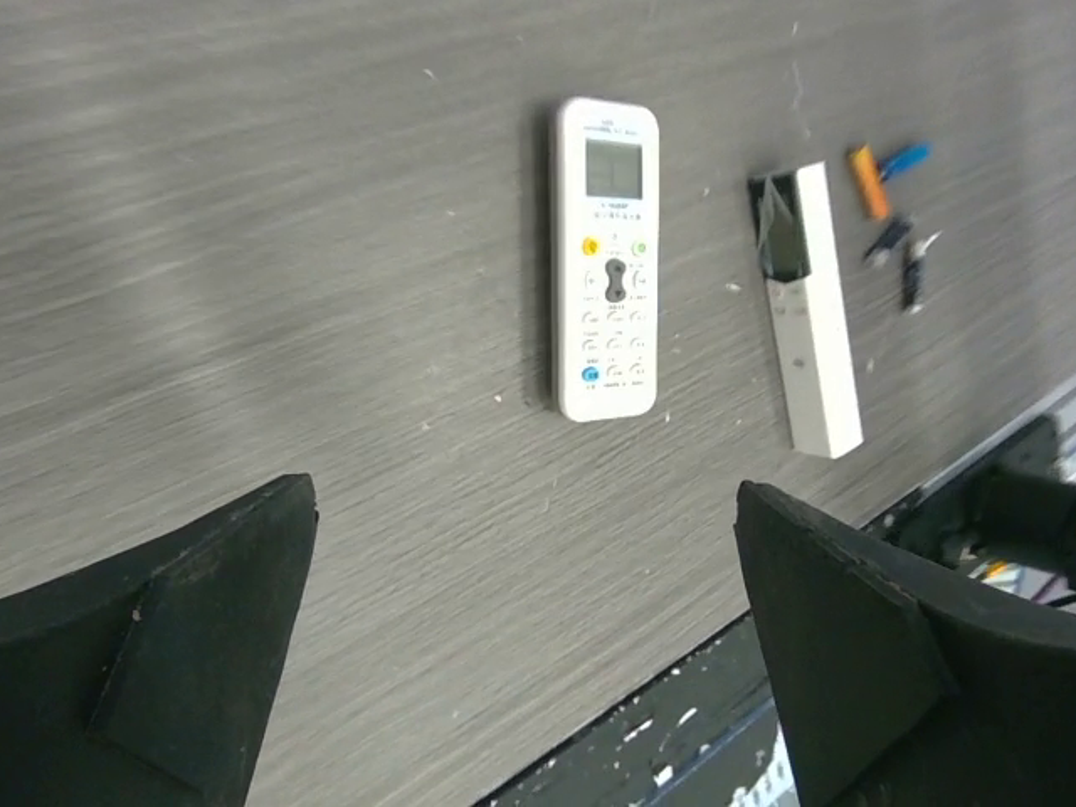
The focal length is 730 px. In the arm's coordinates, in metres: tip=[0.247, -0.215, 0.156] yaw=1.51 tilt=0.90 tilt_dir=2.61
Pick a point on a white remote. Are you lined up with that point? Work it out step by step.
White remote: pixel (607, 133)
Going straight down, the gripper lands at: (334, 421)
Error right in the picture ≈ 0.107 m
Error up in the picture ≈ 0.115 m
Picture right, in the arm's axes = (cos(yaw), sin(yaw)) = (cos(1.51), sin(1.51)) = (0.061, 0.998)
Picture up, in the arm's axes = (-sin(yaw), cos(yaw)) = (-0.998, 0.061)
Move = error right × picture right + error up × picture up = 0.107 × (0.061, 0.998) + 0.115 × (-0.998, 0.061) = (-0.108, 0.114) m
Goal = tip + move = (0.247, -0.215) + (-0.108, 0.114) = (0.139, -0.101) m
Length of the move = √((-0.108)² + 0.114²) = 0.157 m
Lined up (within 0.02 m)? 0.157 ≥ 0.02, so no
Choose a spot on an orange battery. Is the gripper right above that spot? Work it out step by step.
Orange battery: pixel (859, 158)
Going straight down, the gripper lands at: (334, 421)
Error right in the picture ≈ 0.289 m
Error up in the picture ≈ 0.130 m
Picture right, in the arm's axes = (cos(yaw), sin(yaw)) = (cos(1.51), sin(1.51)) = (0.061, 0.998)
Picture up, in the arm's axes = (-sin(yaw), cos(yaw)) = (-0.998, 0.061)
Move = error right × picture right + error up × picture up = 0.289 × (0.061, 0.998) + 0.130 × (-0.998, 0.061) = (-0.112, 0.296) m
Goal = tip + move = (0.247, -0.215) + (-0.112, 0.296) = (0.135, 0.081) m
Length of the move = √((-0.112)² + 0.296²) = 0.316 m
Lined up (within 0.02 m)? 0.316 ≥ 0.02, so no
